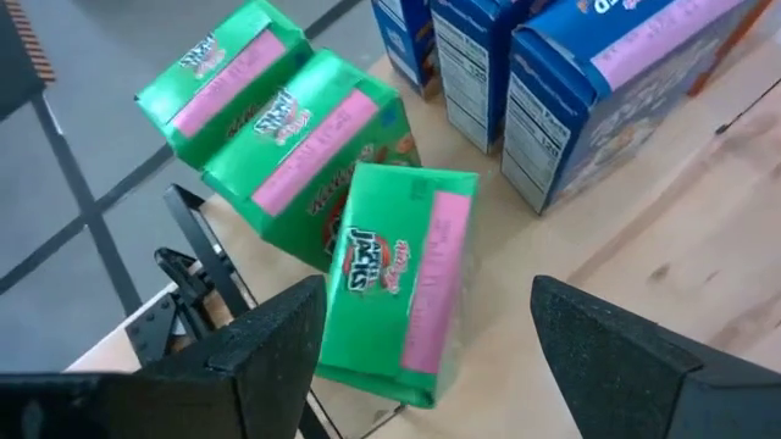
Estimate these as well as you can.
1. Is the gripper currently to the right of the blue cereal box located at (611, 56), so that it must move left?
no
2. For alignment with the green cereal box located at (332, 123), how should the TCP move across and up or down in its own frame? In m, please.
0.032 meters left, then 0.041 meters up
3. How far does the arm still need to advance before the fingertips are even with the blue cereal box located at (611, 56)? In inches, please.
1.5 inches
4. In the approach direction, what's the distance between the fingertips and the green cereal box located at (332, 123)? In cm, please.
4.8 centimeters
